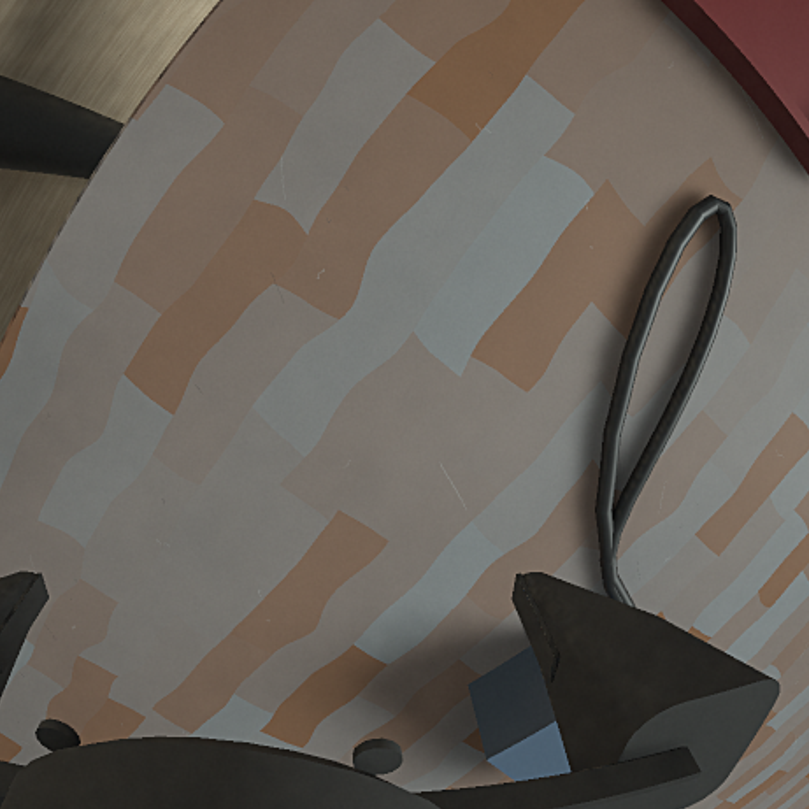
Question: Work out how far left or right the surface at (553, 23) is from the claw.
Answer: 3.3 in right

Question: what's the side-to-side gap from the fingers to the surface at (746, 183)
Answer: 6.4 in right

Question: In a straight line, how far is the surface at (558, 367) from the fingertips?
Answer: 5.0 in

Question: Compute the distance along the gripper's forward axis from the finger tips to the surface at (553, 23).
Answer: 3.4 in

